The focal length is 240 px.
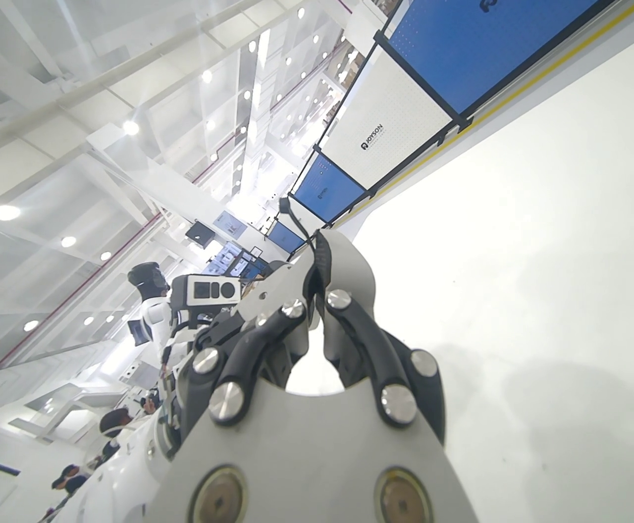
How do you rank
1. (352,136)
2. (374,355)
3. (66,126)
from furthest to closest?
(66,126)
(352,136)
(374,355)

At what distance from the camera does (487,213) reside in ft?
0.93

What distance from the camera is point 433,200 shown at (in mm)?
411

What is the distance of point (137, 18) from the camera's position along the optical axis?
461.7cm

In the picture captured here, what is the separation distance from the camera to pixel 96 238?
20.602ft

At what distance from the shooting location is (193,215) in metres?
4.73

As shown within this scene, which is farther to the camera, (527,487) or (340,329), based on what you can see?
(527,487)

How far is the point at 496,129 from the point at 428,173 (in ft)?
1.71

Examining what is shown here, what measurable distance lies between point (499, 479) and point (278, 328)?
6.99 inches

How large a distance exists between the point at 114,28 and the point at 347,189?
6021 millimetres

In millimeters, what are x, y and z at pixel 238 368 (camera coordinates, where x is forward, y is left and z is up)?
(67, 25, -37)

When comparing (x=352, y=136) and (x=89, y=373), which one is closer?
(x=352, y=136)

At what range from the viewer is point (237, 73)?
20.688 feet

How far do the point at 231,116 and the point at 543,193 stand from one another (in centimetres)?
851.4

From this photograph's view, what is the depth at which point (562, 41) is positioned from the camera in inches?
55.16

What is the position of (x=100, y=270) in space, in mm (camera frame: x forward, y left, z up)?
(6569, 6641, -644)

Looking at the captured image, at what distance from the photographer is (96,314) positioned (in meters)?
7.13

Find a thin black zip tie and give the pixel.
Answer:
[295, 221]
